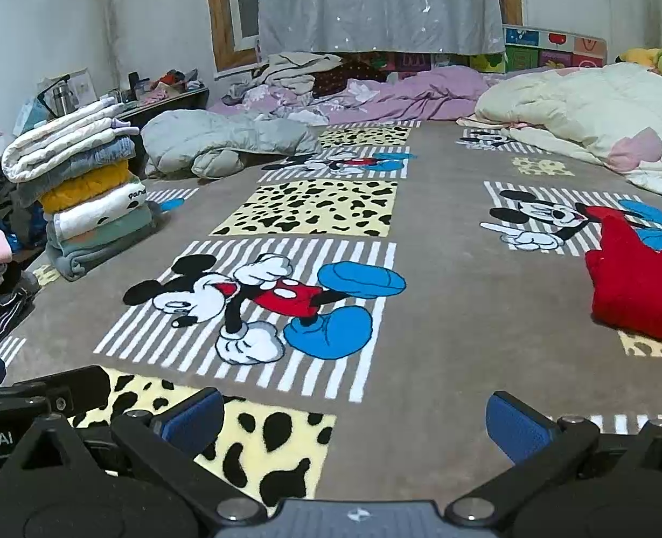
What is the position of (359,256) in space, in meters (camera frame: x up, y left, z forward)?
(0.017, -0.038, 0.548)

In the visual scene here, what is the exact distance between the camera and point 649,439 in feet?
0.208

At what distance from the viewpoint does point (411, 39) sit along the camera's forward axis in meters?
1.597

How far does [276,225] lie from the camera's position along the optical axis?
0.668 meters

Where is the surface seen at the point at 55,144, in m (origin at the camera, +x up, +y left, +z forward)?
(0.206, 0.443, 0.510)

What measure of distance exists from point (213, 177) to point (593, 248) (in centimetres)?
86.5

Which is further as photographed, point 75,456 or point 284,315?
point 284,315

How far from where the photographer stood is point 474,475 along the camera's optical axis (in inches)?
9.96

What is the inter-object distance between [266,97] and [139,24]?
1188mm

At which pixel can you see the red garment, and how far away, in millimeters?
(657, 295), 308 millimeters

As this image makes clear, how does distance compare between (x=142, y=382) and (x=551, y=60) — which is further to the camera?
(x=551, y=60)

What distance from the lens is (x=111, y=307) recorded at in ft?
1.668

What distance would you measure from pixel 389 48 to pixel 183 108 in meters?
1.065

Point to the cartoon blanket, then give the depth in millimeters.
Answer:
(441, 311), 423 millimeters

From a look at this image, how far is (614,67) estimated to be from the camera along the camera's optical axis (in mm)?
907

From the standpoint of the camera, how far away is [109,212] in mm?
622

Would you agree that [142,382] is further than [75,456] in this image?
Yes

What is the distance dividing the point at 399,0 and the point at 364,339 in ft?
5.667

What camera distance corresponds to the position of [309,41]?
5.462 feet
